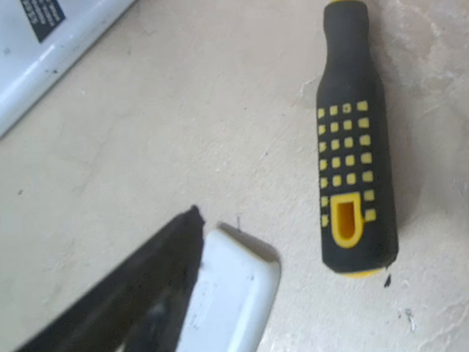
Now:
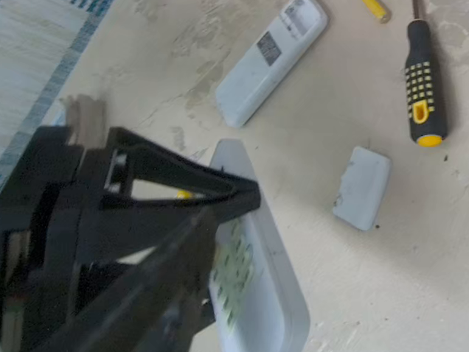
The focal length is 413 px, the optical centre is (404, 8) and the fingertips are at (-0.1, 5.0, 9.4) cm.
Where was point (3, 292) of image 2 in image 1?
out of view
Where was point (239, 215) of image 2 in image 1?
out of view
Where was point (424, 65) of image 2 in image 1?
[358, 109]
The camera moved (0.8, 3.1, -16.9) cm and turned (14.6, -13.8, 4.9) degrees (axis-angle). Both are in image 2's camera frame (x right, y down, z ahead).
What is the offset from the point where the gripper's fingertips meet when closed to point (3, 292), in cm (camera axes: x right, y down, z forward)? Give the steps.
Match in image 1: out of view, so can't triangulate
Depth ≈ 15.1 cm
Right of the camera ≈ -14.8 cm
Down from the camera ≈ 9.8 cm
From the fingertips = (right, down, depth) − fingertips = (-14.8, 9.8, 15.1) − (-0.1, 5.0, 9.4) = (-14.7, 4.8, 5.7) cm
If I closed now, would that point be between the fingertips? no
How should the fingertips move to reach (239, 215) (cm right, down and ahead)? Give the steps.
Match in image 1: out of view, so can't triangulate
Depth ≈ 20.9 cm
Right of the camera ≈ -8.4 cm
Down from the camera ≈ 9.8 cm
From the fingertips = (right, down, depth) − fingertips = (-8.4, 9.8, 20.9) − (-0.1, 5.0, 9.4) = (-8.3, 4.8, 11.5) cm
If I closed now, would that point be between the fingertips? no
